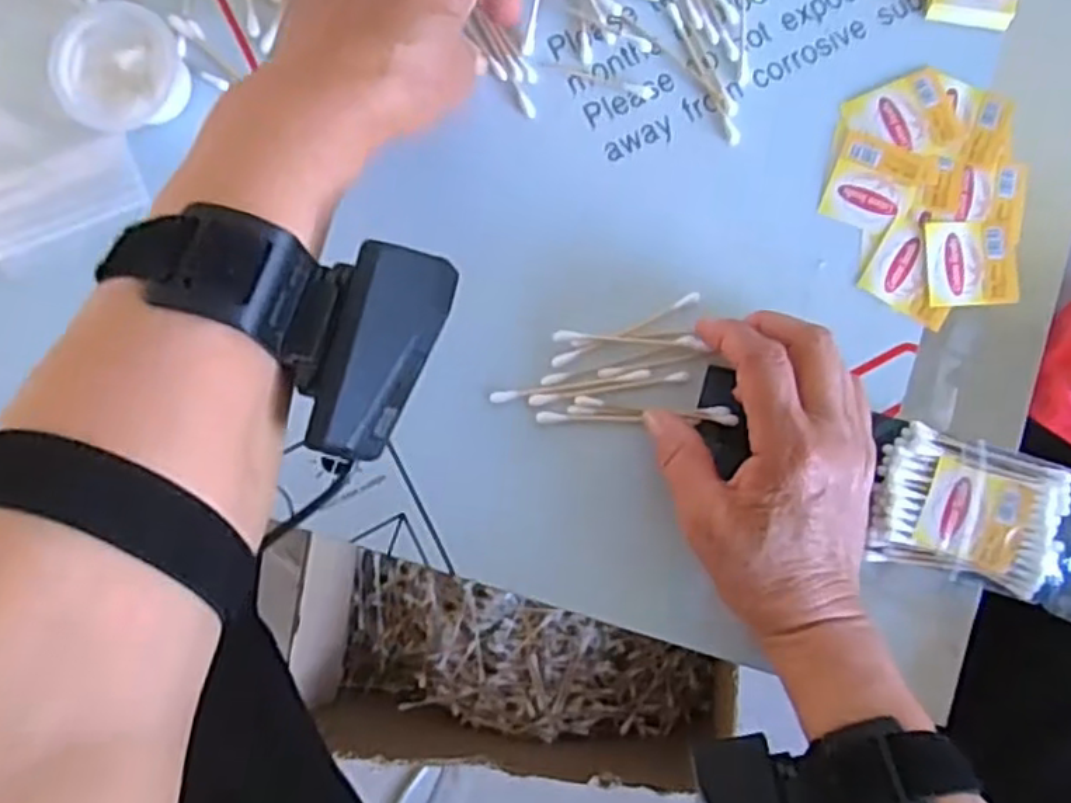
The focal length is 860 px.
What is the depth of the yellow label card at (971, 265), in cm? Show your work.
Opposite edges: (925, 265), (1018, 265)
True size ≈ 4.4 cm
Size in pixels = 1018 − 925 = 93 px
Distance = focal length × true size ÷ size in pixels = 860 × 4.4 ÷ 93 = 40.7 cm
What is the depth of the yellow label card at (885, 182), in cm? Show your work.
Opposite edges: (833, 150), (929, 185)
True size ≈ 4.8 cm
Size in pixels = √((929 − 833)² + (185 − 150)²) = 102 px
Distance = focal length × true size ÷ size in pixels = 860 × 4.8 ÷ 102 = 40.5 cm
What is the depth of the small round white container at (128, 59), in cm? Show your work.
Opposite edges: (47, 70), (190, 71)
True size ≈ 6.3 cm
Size in pixels = √((190 − 47)² + (71 − 70)²) = 143 px
Distance = focal length × true size ÷ size in pixels = 860 × 6.3 ÷ 143 = 37.9 cm
